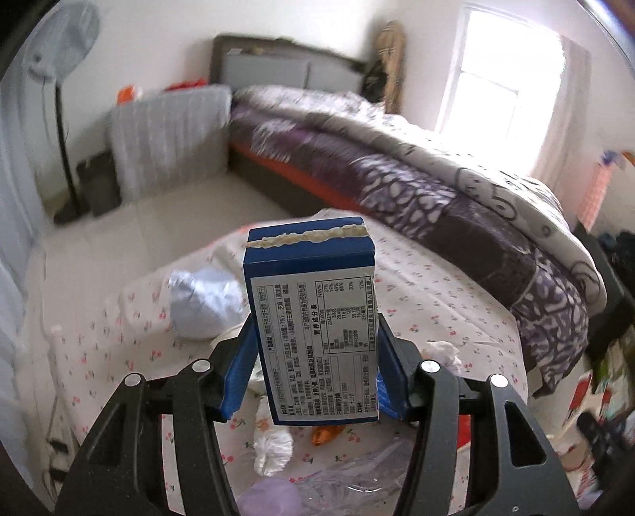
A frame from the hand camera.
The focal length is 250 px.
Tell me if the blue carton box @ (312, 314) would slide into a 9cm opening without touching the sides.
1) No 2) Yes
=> 2)
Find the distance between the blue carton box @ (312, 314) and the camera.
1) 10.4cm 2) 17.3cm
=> 1)
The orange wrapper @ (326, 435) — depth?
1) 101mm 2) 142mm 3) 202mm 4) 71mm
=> 3)
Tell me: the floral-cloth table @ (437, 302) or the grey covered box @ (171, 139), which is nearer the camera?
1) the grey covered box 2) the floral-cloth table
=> 2)
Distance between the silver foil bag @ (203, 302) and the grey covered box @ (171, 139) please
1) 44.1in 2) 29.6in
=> 1)
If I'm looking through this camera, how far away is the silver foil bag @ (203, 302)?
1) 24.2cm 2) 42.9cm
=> 1)
